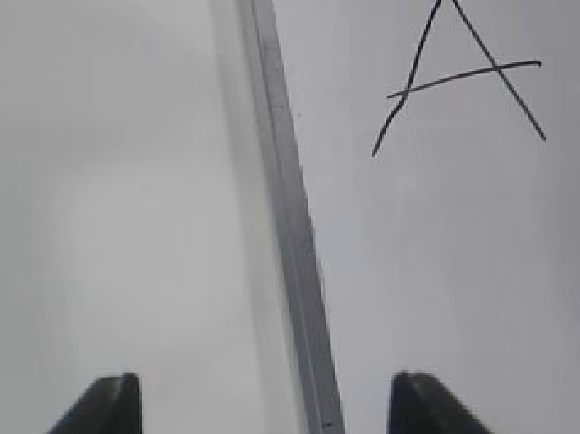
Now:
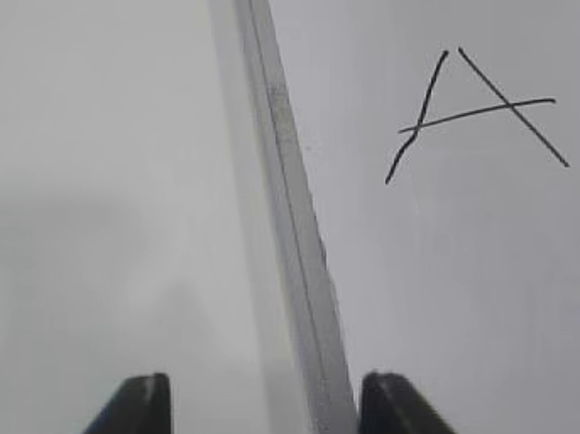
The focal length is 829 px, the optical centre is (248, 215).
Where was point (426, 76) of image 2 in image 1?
[419, 30]
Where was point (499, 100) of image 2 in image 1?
[487, 61]
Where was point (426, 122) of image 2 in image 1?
[415, 86]
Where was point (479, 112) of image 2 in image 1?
[466, 75]
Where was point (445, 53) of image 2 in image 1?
[439, 1]
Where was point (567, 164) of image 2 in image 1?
[544, 137]
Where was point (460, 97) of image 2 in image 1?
[450, 56]
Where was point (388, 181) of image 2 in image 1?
[374, 154]
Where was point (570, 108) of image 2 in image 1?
[554, 74]
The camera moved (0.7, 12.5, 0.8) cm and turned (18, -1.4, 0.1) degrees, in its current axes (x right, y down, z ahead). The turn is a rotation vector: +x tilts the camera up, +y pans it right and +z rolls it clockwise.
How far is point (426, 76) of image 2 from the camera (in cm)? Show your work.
Match in image 1: (419, 30)
Lens distortion: small
With the camera's turn undone = (419, 30) rotated by (-18, 1.4, -0.1) degrees = (437, 293)
Shift in y = 293 - 76 = 217 px
Pixels from centre = 293 - 215 = 78 px
Depth = (focal length × move down - pixels from centre × move ahead) / shift = (829 × 12.5 - 78 × 0.8) / 217 = (10362.5 - 62.4) / 217 = 10300.1 / 217 = 47.5 cm
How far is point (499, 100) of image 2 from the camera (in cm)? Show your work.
Match in image 1: (487, 61)
Lens distortion: small
With the camera's turn undone = (487, 61) rotated by (-18, 1.4, -0.1) degrees = (507, 323)
Shift in y = 323 - 100 = 223 px
Pixels from centre = 323 - 215 = 108 px
Depth = (focal length × move down - pixels from centre × move ahead) / shift = (829 × 12.5 - 108 × 0.8) / 223 = (10362.5 - 86.4) / 223 = 10276.1 / 223 = 46.1 cm
